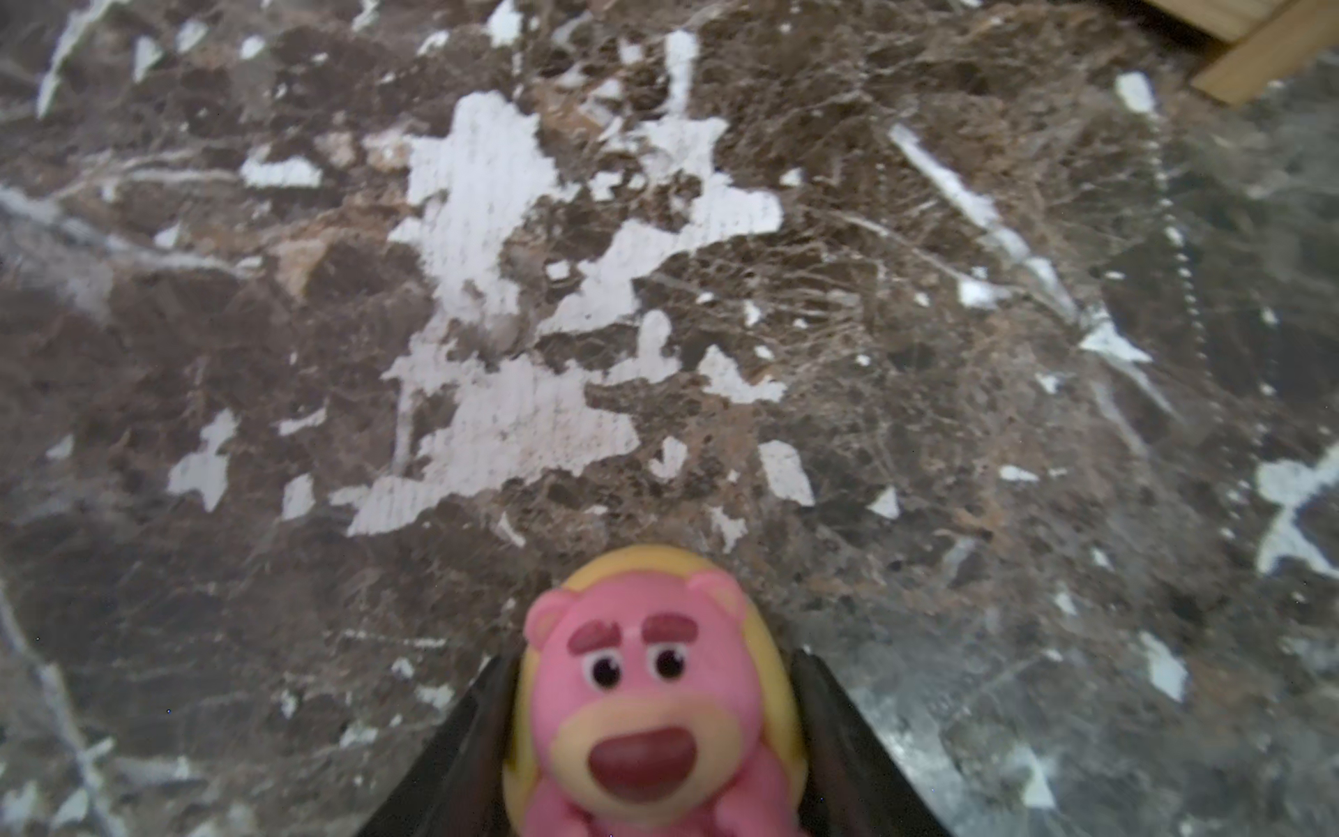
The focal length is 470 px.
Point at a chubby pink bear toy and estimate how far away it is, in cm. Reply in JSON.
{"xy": [657, 759], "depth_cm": 6.2}
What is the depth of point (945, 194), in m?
0.11
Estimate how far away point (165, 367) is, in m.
0.11
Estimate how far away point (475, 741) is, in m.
0.07
